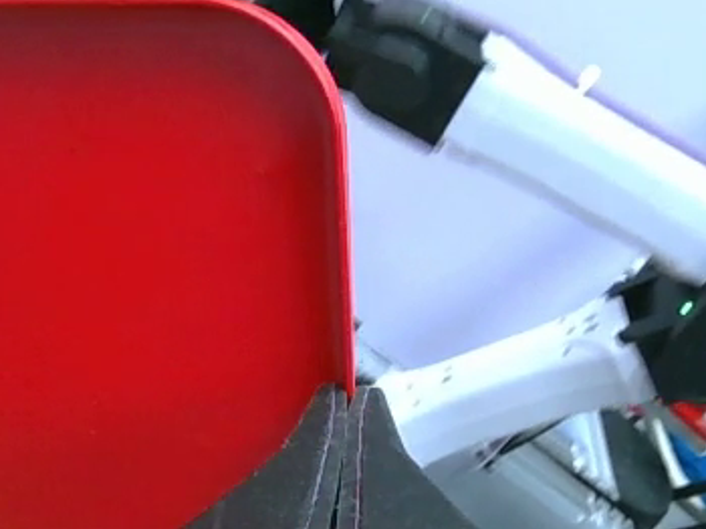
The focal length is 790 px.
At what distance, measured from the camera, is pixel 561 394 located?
0.504 metres

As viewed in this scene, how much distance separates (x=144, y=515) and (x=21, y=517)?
0.024 meters

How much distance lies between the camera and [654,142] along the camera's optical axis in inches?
17.21

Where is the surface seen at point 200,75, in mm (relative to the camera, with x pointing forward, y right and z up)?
(139, -26, 32)

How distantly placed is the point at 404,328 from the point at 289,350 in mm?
778

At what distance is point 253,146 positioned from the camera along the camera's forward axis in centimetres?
13.9

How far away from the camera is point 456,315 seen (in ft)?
2.975

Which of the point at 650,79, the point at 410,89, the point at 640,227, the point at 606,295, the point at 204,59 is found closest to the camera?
the point at 204,59

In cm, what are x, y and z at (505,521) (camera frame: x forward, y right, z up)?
(85.7, 16.9, -28.5)

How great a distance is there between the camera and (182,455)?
0.151 meters

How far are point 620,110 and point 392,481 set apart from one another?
0.396 meters

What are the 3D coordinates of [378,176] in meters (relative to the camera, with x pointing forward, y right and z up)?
(0.817, 0.027, 0.089)

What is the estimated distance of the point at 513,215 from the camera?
83.4 centimetres

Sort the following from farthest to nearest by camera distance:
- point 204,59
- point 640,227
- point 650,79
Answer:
1. point 650,79
2. point 640,227
3. point 204,59

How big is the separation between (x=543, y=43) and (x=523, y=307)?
0.293m

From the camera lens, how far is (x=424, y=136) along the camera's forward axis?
42.1 centimetres

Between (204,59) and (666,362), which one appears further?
(666,362)

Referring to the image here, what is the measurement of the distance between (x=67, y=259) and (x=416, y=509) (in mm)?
87

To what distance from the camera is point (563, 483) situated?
3.288 feet

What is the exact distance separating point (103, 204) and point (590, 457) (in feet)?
3.450

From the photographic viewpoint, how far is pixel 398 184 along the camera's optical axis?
821 mm

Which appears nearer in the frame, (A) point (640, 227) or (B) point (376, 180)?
(A) point (640, 227)
